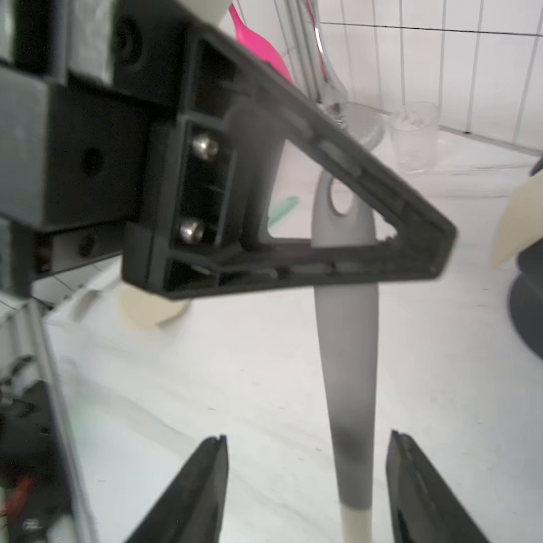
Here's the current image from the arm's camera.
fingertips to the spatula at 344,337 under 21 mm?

No

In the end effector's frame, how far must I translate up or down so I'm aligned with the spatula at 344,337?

20 mm up

